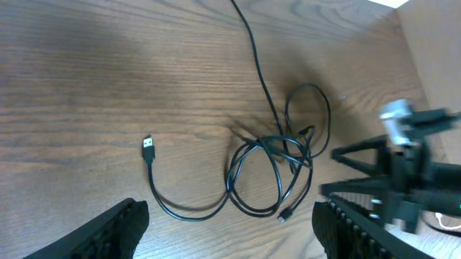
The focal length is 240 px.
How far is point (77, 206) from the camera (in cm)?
25.4
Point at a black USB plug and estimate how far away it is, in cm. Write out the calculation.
Location: (148, 142)
Endpoints: (149, 137), (149, 162)
Size in pixels = 162 - 137 = 25 px
Actual size: about 3.3 cm
Depth = focal length * actual size / size in pixels = 240 * 3.3 / 25 = 31.7 cm
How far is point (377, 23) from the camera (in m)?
0.729
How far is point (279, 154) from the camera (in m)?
0.382
